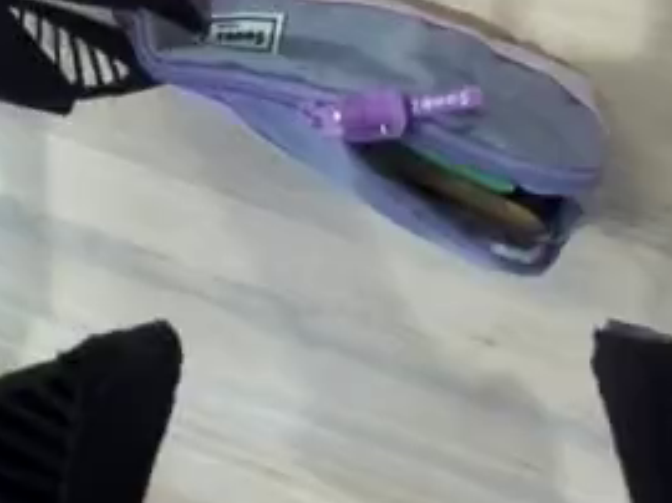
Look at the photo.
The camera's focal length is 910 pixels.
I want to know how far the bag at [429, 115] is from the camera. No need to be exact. 0.35 metres.
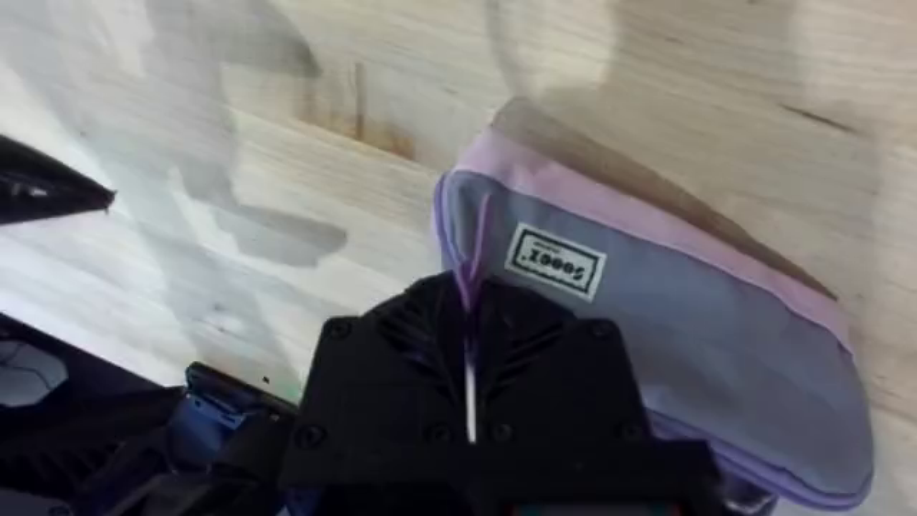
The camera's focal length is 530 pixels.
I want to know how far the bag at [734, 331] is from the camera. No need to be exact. 0.22 metres.
